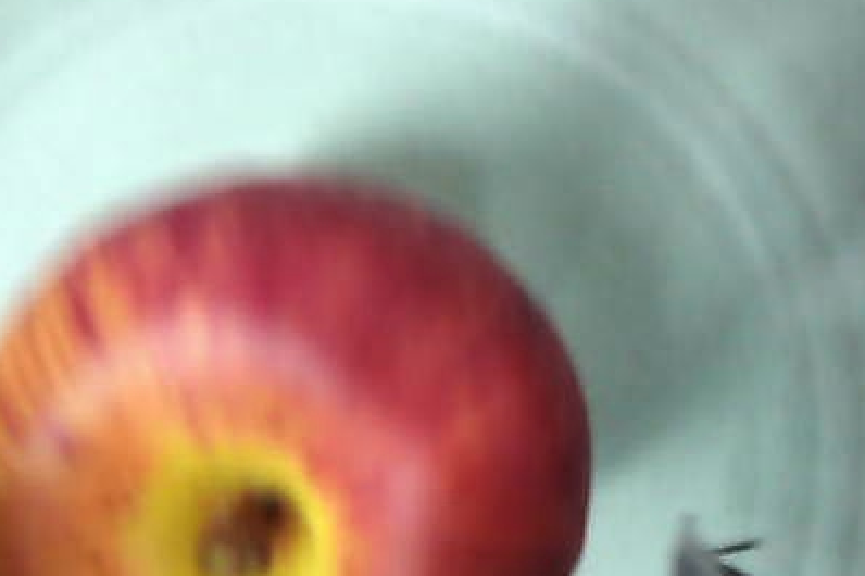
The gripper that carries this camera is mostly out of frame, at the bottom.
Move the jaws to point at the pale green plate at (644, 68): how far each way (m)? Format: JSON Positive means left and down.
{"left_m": -0.042, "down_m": -0.063}
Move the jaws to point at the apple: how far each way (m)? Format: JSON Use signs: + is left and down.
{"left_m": 0.008, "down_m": -0.033}
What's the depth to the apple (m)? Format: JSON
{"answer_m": 0.092}
